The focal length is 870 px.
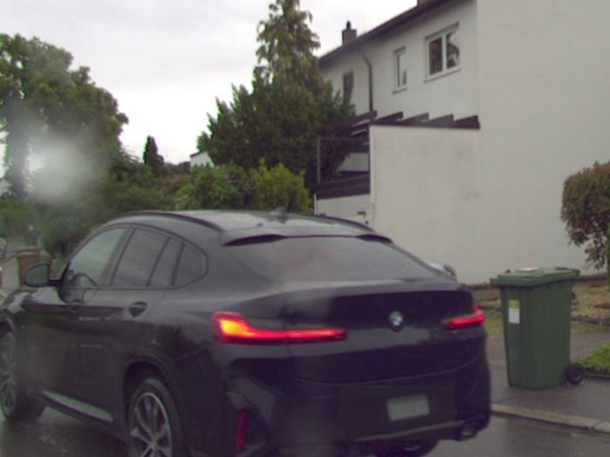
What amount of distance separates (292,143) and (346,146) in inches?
68.5

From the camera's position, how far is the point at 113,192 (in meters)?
31.3

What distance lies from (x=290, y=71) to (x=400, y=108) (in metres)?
3.86

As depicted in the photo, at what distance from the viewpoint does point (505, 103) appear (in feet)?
72.4

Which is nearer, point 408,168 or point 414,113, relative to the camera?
point 408,168

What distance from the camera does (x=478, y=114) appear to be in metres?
21.8

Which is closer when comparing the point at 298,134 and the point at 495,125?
the point at 495,125

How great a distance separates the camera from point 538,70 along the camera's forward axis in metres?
22.4

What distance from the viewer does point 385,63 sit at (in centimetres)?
2689

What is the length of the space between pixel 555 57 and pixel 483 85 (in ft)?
7.81

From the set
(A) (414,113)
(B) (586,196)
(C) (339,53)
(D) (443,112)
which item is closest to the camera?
(B) (586,196)

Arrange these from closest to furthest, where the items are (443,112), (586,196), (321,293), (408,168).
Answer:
(321,293) → (586,196) → (408,168) → (443,112)

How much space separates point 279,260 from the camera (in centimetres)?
413

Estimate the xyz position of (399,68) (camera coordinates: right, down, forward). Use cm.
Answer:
(294, -474, 2638)

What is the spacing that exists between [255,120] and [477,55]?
6.58m

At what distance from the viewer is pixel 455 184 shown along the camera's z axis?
2150cm

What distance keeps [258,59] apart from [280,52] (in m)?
0.72

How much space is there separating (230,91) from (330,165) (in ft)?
12.0

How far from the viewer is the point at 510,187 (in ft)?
72.5

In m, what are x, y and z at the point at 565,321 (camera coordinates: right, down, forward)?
(1.28, 0.44, 4.13)

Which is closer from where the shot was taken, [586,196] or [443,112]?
[586,196]

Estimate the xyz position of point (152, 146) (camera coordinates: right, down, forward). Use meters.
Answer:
(-10.16, -5.48, 60.48)

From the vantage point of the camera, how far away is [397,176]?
20.9 meters
